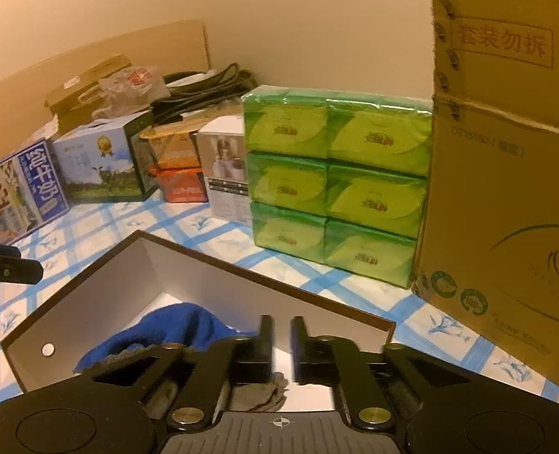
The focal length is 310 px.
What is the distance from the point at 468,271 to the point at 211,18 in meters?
1.666

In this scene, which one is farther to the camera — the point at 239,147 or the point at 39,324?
the point at 239,147

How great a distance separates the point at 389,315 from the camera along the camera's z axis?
1.243ft

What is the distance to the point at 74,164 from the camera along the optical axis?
2.334 ft

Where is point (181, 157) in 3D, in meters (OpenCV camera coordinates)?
(-0.205, -0.147, 0.638)

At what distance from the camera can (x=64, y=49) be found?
1098 mm

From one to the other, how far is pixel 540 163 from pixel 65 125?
137.9 centimetres

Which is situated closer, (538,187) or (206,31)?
(538,187)

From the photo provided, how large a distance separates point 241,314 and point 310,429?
1.027 feet

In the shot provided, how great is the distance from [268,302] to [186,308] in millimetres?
107

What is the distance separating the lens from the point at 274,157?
0.445 meters

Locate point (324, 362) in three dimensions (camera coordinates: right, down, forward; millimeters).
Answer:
(13, 39, 87)

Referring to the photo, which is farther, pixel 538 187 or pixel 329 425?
pixel 538 187

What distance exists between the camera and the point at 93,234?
2.076ft

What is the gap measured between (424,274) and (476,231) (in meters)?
0.111

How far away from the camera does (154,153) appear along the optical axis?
64.7 centimetres

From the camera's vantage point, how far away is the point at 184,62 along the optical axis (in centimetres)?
151.1

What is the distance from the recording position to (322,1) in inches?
34.27

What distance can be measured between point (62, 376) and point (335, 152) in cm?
45.9

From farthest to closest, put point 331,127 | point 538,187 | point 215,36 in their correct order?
point 215,36
point 331,127
point 538,187

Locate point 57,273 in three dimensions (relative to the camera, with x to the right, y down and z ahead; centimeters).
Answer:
(-44.6, 8.6, 52.4)

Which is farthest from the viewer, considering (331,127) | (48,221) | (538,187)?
(48,221)

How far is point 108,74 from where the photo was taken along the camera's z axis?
3.661 feet
